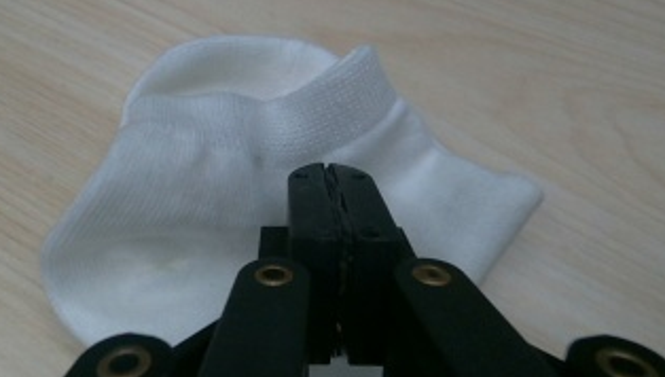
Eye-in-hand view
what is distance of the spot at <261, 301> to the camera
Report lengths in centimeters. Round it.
roughly 6 centimeters
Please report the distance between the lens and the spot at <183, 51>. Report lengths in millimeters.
roughly 124 millimeters
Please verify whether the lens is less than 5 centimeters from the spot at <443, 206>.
no
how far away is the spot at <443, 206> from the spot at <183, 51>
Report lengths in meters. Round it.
roughly 0.08 meters
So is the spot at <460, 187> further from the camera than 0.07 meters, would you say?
yes
